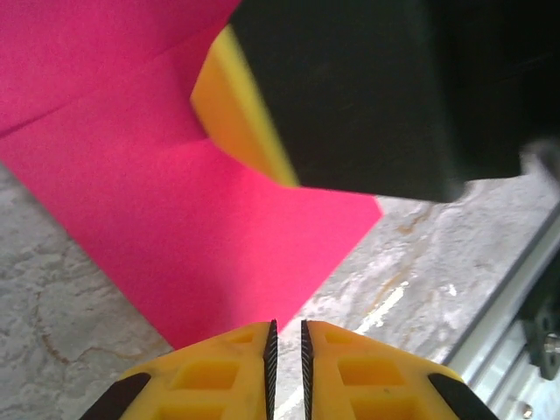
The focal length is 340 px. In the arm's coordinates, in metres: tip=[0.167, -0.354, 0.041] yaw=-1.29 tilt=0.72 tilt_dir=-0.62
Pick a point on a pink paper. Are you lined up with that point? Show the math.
Pink paper: at (214, 249)
Spot straight below the gripper: (244, 313)
Gap right in the picture ≈ -0.010 m
Gap up in the picture ≈ 0.022 m
Picture right, in the arm's axes = (cos(yaw), sin(yaw)) = (cos(-1.29), sin(-1.29)) = (0.277, -0.961)
Picture up, in the arm's axes = (-sin(yaw), cos(yaw)) = (0.961, 0.277)
Move = gap right × picture right + gap up × picture up = -0.010 × (0.277, -0.961) + 0.022 × (0.961, 0.277) = (0.018, 0.016) m
Target = tip + move = (0.167, -0.354) + (0.018, 0.016) = (0.185, -0.338) m
Distance to move = √(0.018² + 0.016²) = 0.024 m
Lined up (within 0.02 m)? 0.024 ≥ 0.02, so no
